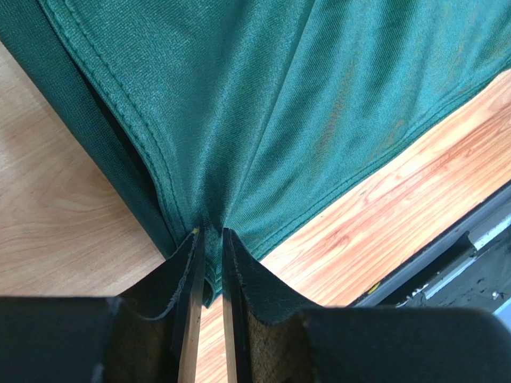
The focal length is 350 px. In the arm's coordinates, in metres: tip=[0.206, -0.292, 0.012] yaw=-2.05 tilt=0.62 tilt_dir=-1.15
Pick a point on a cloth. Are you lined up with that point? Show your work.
Cloth: pixel (236, 104)
Going straight down, the gripper lands at: (205, 230)
Offset right in the picture ≈ 0.012 m
Offset up in the picture ≈ 0.056 m
Picture right, in the arm's axes = (cos(yaw), sin(yaw)) = (cos(-2.05), sin(-2.05)) = (-0.461, -0.887)
Picture up, in the arm's axes = (-sin(yaw), cos(yaw)) = (0.887, -0.461)
Move = offset right · picture right + offset up · picture up = 0.012 · (-0.461, -0.887) + 0.056 · (0.887, -0.461) = (0.044, -0.036) m
New position = tip + move = (0.206, -0.292) + (0.044, -0.036) = (0.250, -0.328) m
Length of the move = √(0.044² + (-0.036)²) = 0.057 m
Lined up (within 0.02 m)? 0.057 ≥ 0.02, so no
